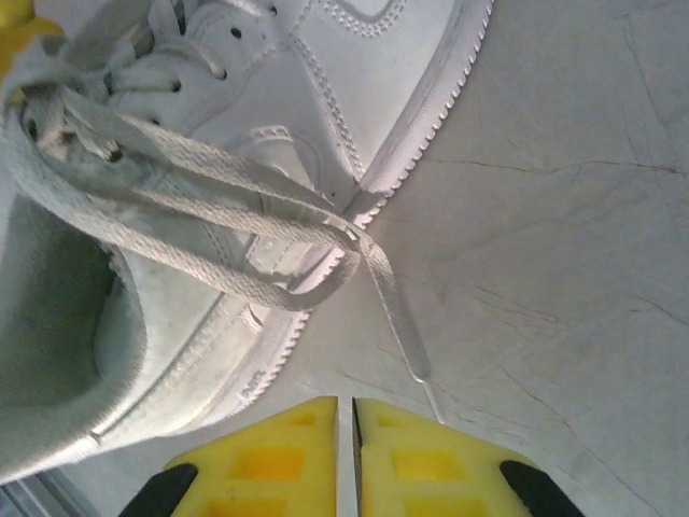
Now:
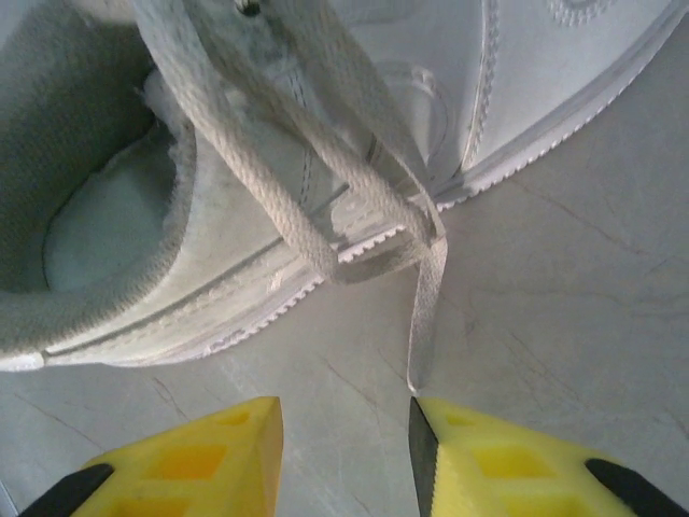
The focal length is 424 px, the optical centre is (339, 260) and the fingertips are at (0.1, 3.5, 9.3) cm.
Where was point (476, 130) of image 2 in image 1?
[345, 144]
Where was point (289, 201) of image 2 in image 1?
[208, 264]
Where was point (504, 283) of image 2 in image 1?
[454, 247]
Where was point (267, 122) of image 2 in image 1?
[162, 218]
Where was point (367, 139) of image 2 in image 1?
[253, 196]
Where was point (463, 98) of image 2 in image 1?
[320, 127]
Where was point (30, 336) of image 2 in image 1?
[78, 426]
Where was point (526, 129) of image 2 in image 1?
[396, 121]
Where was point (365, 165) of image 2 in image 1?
[255, 214]
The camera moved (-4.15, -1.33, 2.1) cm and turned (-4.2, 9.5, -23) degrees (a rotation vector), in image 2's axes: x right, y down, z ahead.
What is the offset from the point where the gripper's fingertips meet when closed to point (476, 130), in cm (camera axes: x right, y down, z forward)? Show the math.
Match in image 1: (345, 144)
Lens distortion: small
Without the rotation = (345, 144) rotated by (4.2, -9.5, 23) degrees = (328, 108)
Parallax in x = 328 - 476 = -148 px
Pixels from centre = 328 - 339 = -11 px
Depth = (focal length × move right - pixels from centre × move ahead) / parallax = (424 × (-4.15) - (-11) × 2.1) / (-148) = (-1759.6 - (-23.1)) / (-148) = -1736.5 / (-148) = 11.7 cm
Right of the camera = (x - centre x) × depth / focal length = (476 - 339) × 11.7 / 424 = 3.8 cm
Down from the camera = (y - centre y) × depth / focal length = (130 - 260) × 11.7 / 424 = -3.6 cm
Offset = (right, down, depth) - fingertips = (3.8, -3.6, 11.7) - (0.1, 3.5, 9.3) = (3.7, -7.1, 2.4) cm
Would closing now pinch that exact spot? no
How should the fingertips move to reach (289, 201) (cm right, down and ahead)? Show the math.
Match in image 1: (208, 264)
Lens distortion: small
Without the rotation = (208, 264) rotated by (4.2, -9.5, 23) degrees = (143, 163)
Parallax in x = 143 - 289 = -146 px
Pixels from centre = 143 - 339 = -196 px
Depth = (focal length × move right - pixels from centre × move ahead) / parallax = (424 × (-4.15) - (-196) × 2.1) / (-146) = (-1759.6 - (-411.6)) / (-146) = -1348 / (-146) = 9.2 cm
Right of the camera = (x - centre x) × depth / focal length = (289 - 339) × 9.2 / 424 = -1.1 cm
Down from the camera = (y - centre y) × depth / focal length = (201 - 260) × 9.2 / 424 = -1.3 cm
Offset = (right, down, depth) - fingertips = (-1.1, -1.3, 9.2) - (0.1, 3.5, 9.3) = (-1.2, -4.8, -0.1) cm
Would closing now pinch that exact spot? no
